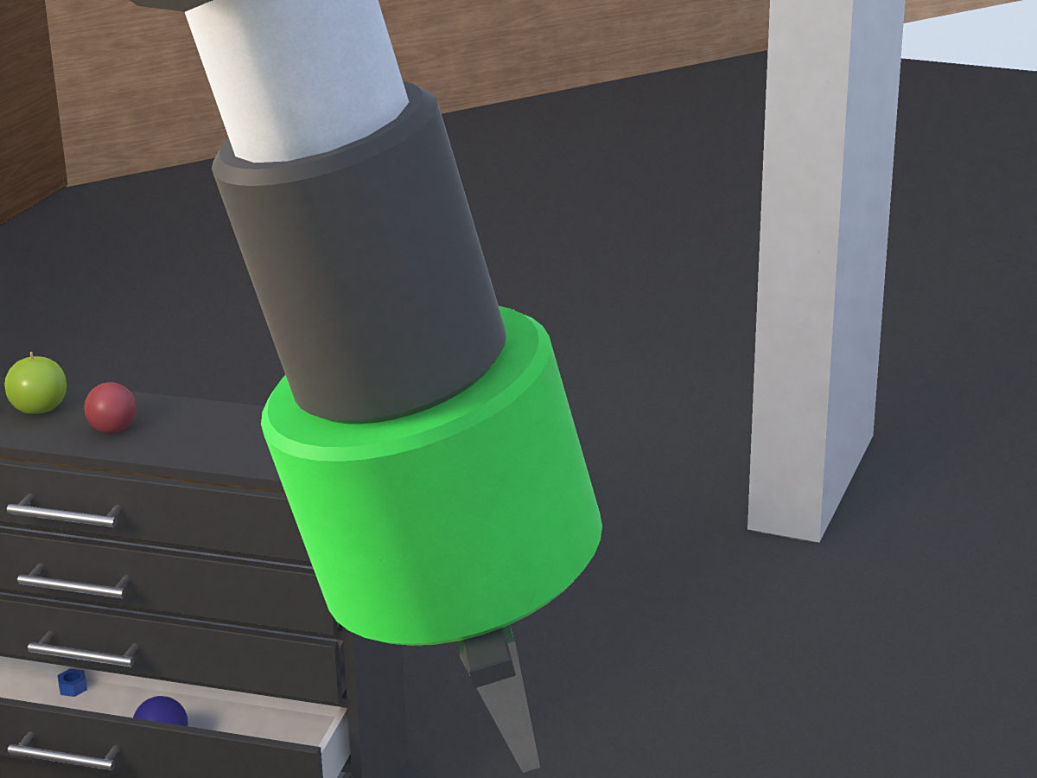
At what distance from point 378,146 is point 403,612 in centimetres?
12.6

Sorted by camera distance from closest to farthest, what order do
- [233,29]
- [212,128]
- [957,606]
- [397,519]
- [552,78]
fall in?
[233,29]
[397,519]
[957,606]
[212,128]
[552,78]

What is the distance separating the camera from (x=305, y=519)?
0.524 meters

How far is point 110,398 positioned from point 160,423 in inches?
2.97

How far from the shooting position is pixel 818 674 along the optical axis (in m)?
2.559

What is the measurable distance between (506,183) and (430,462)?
3.735 meters

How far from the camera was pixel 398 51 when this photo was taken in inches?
177.51

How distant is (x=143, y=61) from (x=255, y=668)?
230.7cm

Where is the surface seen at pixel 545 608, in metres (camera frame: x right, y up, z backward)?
(0.038, -0.302, -2.711)

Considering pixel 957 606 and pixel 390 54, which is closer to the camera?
pixel 390 54

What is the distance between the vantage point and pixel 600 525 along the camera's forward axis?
0.548 m

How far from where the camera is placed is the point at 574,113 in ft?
15.142

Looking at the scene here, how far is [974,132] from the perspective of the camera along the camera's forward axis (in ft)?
14.607

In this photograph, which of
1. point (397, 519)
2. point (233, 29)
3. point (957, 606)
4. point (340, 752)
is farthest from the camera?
point (957, 606)

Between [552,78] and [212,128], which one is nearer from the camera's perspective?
[212,128]

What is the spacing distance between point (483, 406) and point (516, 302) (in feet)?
10.316

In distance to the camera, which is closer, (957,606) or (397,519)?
(397,519)

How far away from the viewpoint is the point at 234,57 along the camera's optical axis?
18.45 inches

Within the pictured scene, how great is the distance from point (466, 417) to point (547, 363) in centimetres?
3.2

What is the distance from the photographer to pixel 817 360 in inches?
107.36

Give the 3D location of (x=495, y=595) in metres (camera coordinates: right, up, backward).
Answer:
(-0.006, -0.054, -0.517)

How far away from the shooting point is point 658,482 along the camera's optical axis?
9.917 feet

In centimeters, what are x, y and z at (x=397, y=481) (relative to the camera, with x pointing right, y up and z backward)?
(-3.1, -2.4, -49.9)
